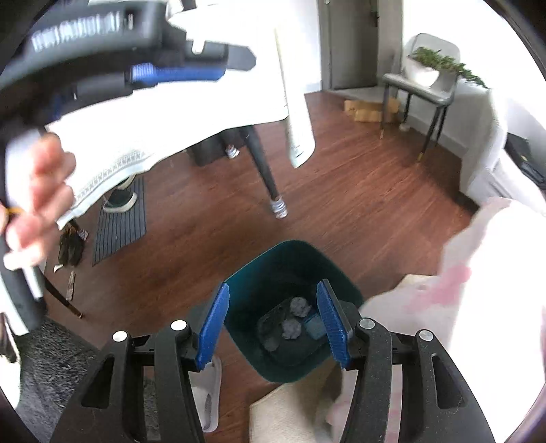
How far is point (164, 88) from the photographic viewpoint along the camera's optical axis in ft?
0.917

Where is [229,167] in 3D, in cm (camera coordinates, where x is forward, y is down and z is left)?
(107.0, -33.1, 22.7)

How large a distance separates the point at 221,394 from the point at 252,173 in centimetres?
94.7

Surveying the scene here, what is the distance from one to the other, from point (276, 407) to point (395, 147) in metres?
1.404

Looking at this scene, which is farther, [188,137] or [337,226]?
[337,226]

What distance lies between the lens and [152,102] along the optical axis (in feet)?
0.930

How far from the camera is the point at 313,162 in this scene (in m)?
1.021

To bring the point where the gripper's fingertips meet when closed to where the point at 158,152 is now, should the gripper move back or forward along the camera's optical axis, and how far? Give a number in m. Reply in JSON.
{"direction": "forward", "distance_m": 0.222}

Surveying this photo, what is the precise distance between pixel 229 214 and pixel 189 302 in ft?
1.294

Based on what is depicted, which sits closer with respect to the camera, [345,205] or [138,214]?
[345,205]

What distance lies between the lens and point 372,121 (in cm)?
128.3

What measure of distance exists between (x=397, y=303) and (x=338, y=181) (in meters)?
0.841

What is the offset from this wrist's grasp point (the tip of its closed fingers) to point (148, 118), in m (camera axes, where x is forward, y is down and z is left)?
(0.171, -0.244, 0.231)

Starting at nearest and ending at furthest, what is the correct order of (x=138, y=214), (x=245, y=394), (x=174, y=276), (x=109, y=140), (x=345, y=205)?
1. (x=109, y=140)
2. (x=245, y=394)
3. (x=174, y=276)
4. (x=345, y=205)
5. (x=138, y=214)

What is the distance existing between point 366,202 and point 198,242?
2.327ft

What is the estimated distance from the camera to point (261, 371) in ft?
0.926

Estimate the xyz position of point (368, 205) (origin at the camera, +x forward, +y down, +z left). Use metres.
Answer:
(0.812, -0.103, -0.401)

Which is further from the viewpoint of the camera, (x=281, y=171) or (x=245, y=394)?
(x=281, y=171)

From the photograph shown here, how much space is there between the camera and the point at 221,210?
883mm

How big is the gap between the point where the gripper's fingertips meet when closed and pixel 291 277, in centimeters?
41.4

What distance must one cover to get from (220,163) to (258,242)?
1.965 ft

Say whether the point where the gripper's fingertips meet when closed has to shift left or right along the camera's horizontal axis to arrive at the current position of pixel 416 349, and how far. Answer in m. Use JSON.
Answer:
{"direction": "right", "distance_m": 0.054}

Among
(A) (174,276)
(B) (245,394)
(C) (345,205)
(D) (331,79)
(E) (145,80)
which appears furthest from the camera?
(D) (331,79)

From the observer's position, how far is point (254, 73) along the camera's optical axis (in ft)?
1.091

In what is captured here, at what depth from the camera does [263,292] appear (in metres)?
0.521

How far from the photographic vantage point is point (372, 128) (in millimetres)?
1222

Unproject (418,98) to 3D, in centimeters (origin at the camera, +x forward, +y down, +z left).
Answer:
(102.8, -96.6, -107.4)
